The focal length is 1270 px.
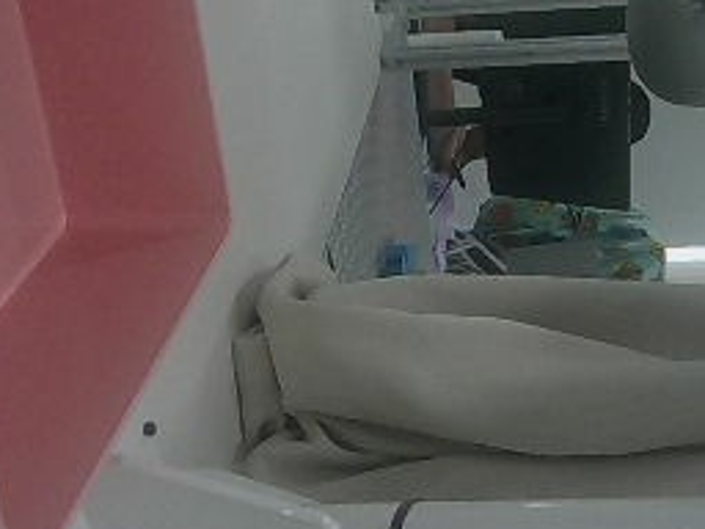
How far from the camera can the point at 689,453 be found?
1.093m

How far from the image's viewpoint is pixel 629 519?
0.728 metres

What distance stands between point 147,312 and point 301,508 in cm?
15.4

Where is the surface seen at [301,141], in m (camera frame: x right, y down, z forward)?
(-0.056, -0.134, 1.388)

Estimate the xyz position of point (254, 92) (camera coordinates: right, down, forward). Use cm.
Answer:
(-9.3, -16.3, 120.3)

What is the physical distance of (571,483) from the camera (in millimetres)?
1078

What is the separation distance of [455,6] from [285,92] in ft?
2.836

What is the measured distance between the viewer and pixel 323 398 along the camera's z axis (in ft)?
3.611

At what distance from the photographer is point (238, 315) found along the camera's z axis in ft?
3.714

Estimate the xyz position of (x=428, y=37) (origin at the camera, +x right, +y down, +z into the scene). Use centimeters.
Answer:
(13.8, -41.6, 229.8)

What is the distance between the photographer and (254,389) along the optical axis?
1126 millimetres

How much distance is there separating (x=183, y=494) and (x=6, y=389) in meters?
0.154

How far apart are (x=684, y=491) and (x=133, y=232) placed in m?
0.547

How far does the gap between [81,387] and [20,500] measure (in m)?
0.083

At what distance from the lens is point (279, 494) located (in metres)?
0.749

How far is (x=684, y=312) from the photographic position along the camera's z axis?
1138 millimetres

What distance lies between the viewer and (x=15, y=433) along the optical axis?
585 mm

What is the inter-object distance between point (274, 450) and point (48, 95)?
46.2 centimetres
